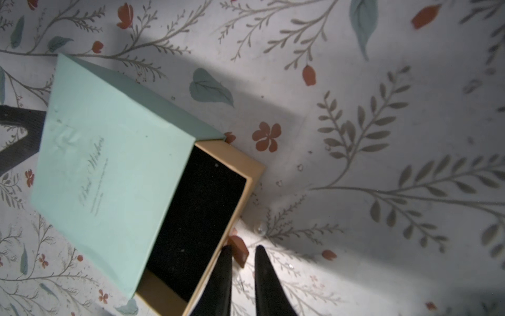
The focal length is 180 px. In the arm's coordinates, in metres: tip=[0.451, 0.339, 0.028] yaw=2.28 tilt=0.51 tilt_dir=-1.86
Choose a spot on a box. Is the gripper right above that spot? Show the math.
Box: pixel (142, 186)
Spot straight below the gripper: (253, 242)
Error right in the picture ≈ -0.048 m
Error up in the picture ≈ 0.036 m
Picture right, in the arm's axes = (cos(yaw), sin(yaw)) = (cos(2.28), sin(2.28)) = (-0.651, 0.759)
Picture up, in the arm's axes = (-sin(yaw), cos(yaw)) = (-0.759, -0.651)
Move = error right × picture right + error up × picture up = -0.048 × (-0.651, 0.759) + 0.036 × (-0.759, -0.651) = (0.004, -0.060) m
Goal = tip + move = (0.451, 0.339) + (0.004, -0.060) = (0.455, 0.279) m
Length of the move = √(0.004² + (-0.060)²) = 0.060 m
Lined up (within 0.02 m)? 0.060 ≥ 0.02, so no
